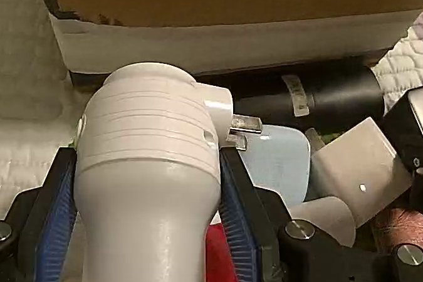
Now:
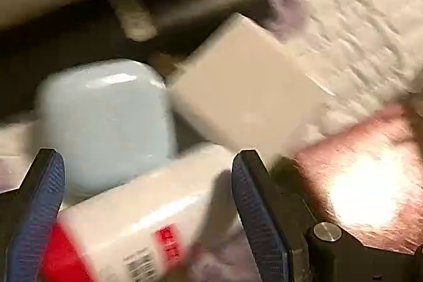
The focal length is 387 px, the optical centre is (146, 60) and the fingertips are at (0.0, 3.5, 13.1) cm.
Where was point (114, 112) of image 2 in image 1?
[279, 161]
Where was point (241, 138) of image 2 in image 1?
[356, 199]
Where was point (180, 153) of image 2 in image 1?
[310, 199]
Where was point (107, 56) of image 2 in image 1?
[283, 122]
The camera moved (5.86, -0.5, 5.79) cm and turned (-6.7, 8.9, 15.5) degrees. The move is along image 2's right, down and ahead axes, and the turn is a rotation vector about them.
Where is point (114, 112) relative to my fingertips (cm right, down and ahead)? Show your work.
In image 1: (279, 161)
Lens distortion: too large to triangulate
Estimated depth ≈ 14.0 cm
Right of the camera = (x - centre x) × depth / focal length = (114 - 146) × 14.0 / 387 = -1.2 cm
Down from the camera = (y - centre y) × depth / focal length = (112 - 60) × 14.0 / 387 = 1.9 cm
From the fingertips = (right, down, depth) - fingertips = (-1.2, 1.9, 14.0) - (0.0, 3.5, 13.1) = (-1.2, -1.6, 0.9) cm
Between the fingers? maybe
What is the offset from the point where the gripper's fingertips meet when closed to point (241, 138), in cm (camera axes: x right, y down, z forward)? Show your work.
In image 1: (356, 199)
Lens distortion: too large to triangulate
Estimated depth ≈ 13.5 cm
Right of the camera ≈ 3.5 cm
Down from the camera ≈ 2.8 cm
From the fingertips = (right, down, depth) - fingertips = (3.5, 2.8, 13.5) - (0.0, 3.5, 13.1) = (3.5, -0.7, 0.4) cm
Between the fingers? maybe
